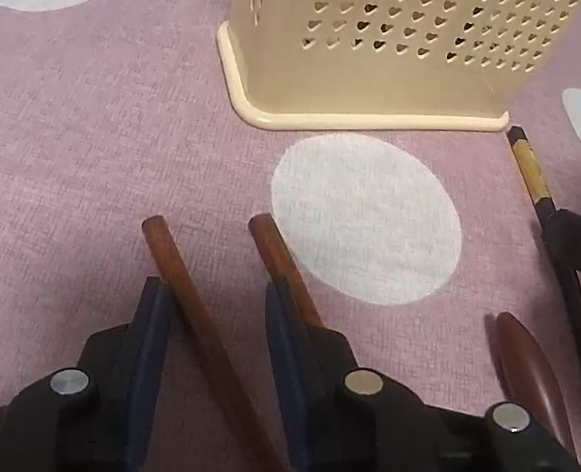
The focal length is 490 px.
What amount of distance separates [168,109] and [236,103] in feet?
0.081

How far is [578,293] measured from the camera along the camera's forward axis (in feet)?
0.547

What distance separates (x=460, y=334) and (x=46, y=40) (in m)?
0.190

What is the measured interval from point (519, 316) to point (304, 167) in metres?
0.095

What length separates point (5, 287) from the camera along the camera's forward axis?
11.9cm

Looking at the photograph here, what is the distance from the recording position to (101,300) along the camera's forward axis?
0.126m

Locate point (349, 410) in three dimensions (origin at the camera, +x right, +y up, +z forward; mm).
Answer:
(11, -30, 81)

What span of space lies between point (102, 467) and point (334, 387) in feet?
0.138

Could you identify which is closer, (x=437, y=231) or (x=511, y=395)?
(x=511, y=395)

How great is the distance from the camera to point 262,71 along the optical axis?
6.15 inches

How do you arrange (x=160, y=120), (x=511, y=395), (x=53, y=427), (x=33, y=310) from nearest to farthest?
(x=53, y=427), (x=33, y=310), (x=511, y=395), (x=160, y=120)

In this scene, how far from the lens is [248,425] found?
0.121m

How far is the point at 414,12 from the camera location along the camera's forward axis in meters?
0.145

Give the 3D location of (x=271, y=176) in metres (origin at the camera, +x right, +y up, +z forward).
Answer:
(-0.006, 0.020, 0.163)

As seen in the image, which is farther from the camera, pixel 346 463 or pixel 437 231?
pixel 437 231

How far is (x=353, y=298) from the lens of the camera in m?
0.148

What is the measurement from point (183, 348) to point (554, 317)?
5.27 inches

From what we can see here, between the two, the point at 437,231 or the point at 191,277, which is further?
the point at 437,231

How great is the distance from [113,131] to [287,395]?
4.29 inches

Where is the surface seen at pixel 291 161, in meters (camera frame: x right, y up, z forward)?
(0.001, 0.026, 0.168)

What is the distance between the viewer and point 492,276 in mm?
167

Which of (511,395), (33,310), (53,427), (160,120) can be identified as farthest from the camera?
(160,120)

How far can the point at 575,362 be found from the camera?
158 mm
